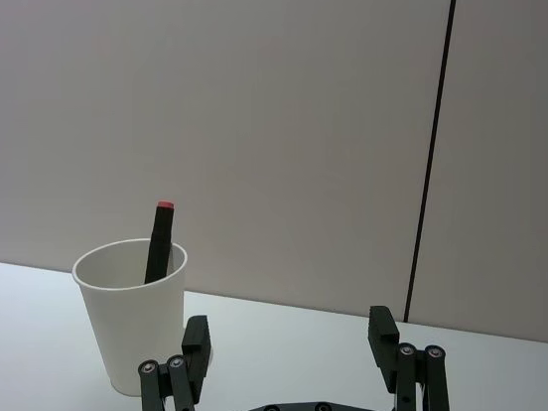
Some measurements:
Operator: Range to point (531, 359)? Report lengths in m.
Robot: Roughly 0.360m
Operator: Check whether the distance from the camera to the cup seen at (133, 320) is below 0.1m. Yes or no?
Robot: No
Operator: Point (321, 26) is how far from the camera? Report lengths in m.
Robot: Roughly 0.356m
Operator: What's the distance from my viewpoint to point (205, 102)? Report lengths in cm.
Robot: Roughly 40.7cm
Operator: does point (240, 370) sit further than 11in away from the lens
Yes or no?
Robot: Yes
